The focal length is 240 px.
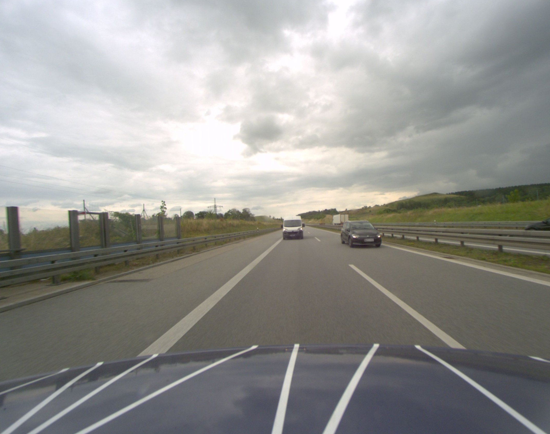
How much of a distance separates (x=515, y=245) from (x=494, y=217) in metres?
27.5

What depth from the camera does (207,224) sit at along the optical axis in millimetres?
26983

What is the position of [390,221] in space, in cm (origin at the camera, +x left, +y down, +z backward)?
(-3122, 119, -6027)

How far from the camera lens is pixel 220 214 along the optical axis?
1343 inches

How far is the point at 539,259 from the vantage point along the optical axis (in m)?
7.30

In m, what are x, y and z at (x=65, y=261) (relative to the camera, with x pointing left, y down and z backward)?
(5.88, 1.28, -7.24)

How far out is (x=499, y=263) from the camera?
723 centimetres

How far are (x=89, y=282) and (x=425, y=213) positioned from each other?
52520 mm

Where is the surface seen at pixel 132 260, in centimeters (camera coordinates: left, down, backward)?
(539, 169, -955)

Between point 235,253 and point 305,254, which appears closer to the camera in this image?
point 305,254

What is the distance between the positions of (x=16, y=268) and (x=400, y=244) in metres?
16.6

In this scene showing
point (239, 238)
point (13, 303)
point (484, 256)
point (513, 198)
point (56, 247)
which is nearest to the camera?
point (13, 303)

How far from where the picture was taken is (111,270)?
31.9 feet

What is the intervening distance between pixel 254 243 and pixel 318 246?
6.66m

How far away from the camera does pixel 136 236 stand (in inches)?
554

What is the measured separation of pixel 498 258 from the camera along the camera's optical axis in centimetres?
775

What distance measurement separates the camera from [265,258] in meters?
11.6

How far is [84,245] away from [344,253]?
1274 cm

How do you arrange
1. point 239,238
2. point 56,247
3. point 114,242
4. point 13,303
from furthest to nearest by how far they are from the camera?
point 239,238
point 114,242
point 56,247
point 13,303

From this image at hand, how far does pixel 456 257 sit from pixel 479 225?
22.8 m

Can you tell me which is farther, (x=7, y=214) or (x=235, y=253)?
(x=235, y=253)

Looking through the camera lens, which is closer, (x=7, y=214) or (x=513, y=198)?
(x=7, y=214)

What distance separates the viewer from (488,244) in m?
8.04
